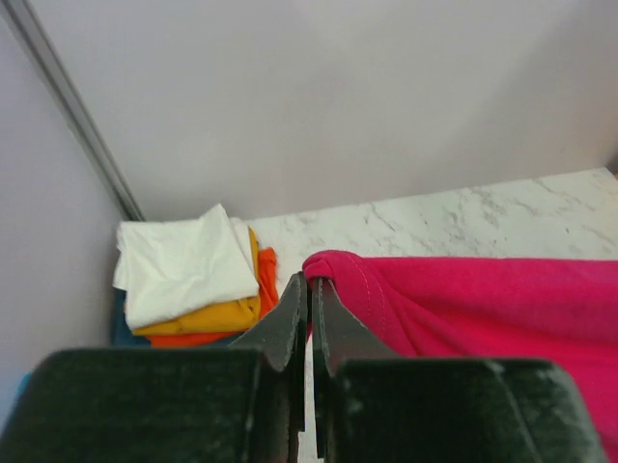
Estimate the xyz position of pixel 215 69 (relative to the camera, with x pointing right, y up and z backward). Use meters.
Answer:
(-0.160, 0.264, -0.609)

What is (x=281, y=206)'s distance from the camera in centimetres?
86.2

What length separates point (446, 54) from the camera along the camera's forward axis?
65.9 centimetres

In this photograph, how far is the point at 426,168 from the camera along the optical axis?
0.850 metres

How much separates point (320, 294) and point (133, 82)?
622 millimetres

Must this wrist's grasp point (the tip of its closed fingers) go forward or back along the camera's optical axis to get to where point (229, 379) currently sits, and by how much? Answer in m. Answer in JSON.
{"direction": "back", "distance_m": 0.117}

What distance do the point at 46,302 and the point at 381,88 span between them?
0.620m

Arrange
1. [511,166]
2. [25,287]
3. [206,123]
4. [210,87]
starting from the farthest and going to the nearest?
[511,166]
[206,123]
[210,87]
[25,287]

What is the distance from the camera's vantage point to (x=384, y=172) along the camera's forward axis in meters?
0.838

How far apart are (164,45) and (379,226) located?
1.764 feet

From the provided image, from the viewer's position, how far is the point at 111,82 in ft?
1.947

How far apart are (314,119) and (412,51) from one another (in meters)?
0.205

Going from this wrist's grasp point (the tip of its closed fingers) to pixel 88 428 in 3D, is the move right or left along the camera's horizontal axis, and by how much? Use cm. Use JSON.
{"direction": "left", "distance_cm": 1.6}

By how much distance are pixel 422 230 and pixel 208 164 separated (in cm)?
47.4

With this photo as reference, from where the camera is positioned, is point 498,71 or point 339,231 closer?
point 498,71

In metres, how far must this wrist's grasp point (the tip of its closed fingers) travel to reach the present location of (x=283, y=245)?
0.673

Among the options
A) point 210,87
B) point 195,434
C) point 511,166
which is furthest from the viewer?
point 511,166

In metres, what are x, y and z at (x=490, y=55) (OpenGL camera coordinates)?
(0.315, 0.319, -0.674)

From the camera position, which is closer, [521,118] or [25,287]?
[25,287]

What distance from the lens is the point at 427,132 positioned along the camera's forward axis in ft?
2.553

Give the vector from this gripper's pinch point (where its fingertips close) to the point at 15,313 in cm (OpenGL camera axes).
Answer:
(-33.8, -7.4, -27.7)

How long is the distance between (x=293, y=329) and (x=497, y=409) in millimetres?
62

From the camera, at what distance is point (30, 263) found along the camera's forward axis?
0.464 meters

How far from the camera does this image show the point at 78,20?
525mm

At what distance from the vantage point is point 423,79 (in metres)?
0.686

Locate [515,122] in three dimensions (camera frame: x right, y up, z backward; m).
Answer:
(0.427, 0.234, -0.799)

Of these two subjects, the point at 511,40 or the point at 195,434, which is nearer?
the point at 195,434
